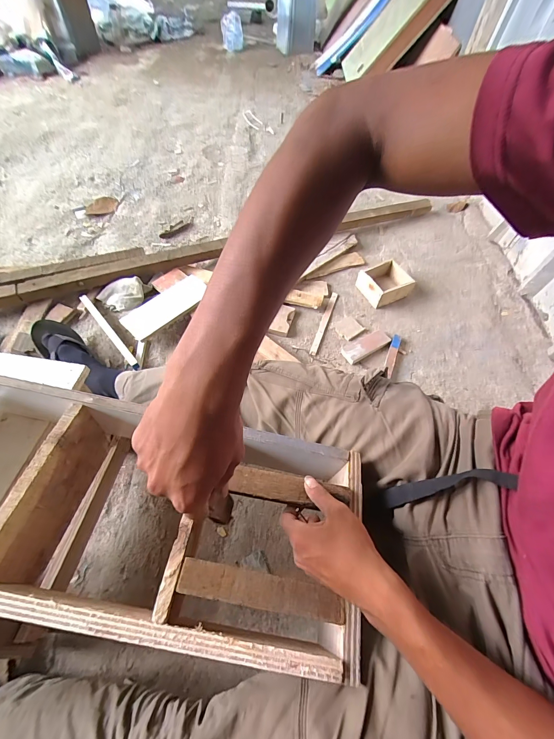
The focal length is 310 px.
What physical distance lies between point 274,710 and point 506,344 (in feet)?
3.455

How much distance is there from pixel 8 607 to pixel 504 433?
54.6cm

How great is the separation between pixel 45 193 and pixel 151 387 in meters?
1.150

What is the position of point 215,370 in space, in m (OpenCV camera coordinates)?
(-0.042, 0.000, 0.216)

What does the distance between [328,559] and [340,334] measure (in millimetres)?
709

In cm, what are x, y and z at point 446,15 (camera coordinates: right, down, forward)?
(83.3, -173.2, 153.9)

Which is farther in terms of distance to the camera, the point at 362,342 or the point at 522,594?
the point at 362,342

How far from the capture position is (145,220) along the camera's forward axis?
3.952ft

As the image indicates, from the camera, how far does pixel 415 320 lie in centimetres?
99.9

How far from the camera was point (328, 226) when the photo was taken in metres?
0.261

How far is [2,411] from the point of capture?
49.5 cm

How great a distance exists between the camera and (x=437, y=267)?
1.147 metres

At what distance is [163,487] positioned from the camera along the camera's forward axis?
23.4cm

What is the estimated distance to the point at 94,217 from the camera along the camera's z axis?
3.920ft

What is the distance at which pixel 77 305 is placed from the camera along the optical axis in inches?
37.56

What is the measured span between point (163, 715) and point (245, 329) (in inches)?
18.76

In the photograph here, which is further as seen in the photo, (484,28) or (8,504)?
(484,28)

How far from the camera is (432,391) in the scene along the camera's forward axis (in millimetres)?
870

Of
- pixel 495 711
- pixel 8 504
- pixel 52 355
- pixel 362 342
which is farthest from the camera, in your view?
pixel 362 342

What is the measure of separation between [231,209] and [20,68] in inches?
71.85

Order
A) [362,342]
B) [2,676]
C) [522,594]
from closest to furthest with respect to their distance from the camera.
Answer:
[522,594] < [2,676] < [362,342]

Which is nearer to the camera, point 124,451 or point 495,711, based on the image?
point 495,711

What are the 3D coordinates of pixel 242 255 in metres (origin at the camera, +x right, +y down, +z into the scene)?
(-0.025, -0.081, 0.223)
